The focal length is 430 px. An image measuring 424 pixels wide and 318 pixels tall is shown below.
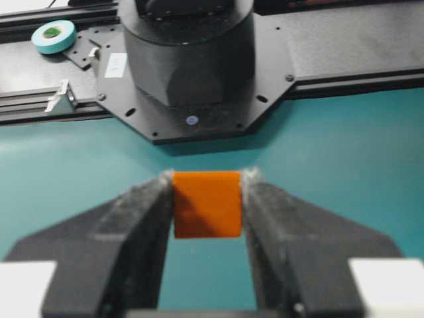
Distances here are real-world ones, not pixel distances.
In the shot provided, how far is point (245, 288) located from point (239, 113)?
0.17 m

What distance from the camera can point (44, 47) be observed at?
53.0 cm

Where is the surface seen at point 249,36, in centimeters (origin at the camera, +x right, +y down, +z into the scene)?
(3.8, -12.1, 40.5)

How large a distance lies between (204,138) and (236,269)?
13.3 cm

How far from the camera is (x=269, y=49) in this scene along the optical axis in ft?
1.53

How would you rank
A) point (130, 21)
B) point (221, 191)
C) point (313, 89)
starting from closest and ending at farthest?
1. point (221, 191)
2. point (130, 21)
3. point (313, 89)

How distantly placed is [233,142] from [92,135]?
0.481ft

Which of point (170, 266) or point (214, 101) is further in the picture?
point (214, 101)

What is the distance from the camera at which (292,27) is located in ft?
1.77

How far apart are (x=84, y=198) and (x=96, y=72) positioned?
0.553 feet

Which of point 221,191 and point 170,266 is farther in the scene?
point 170,266

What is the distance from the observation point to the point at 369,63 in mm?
484

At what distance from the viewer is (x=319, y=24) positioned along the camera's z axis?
53.6cm

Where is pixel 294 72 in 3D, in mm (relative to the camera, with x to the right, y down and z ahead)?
(88, -95, 446)

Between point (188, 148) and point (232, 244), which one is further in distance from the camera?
point (188, 148)

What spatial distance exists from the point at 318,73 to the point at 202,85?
14.9 centimetres

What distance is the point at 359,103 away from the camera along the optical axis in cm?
44.2

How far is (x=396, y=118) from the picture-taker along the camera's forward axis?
42.5cm

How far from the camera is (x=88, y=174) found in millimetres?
415

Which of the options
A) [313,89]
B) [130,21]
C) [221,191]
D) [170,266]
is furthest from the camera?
[313,89]

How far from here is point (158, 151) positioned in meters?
0.42

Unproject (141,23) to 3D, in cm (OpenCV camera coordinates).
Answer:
(-6.1, -12.8, 39.0)

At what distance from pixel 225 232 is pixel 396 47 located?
0.43m
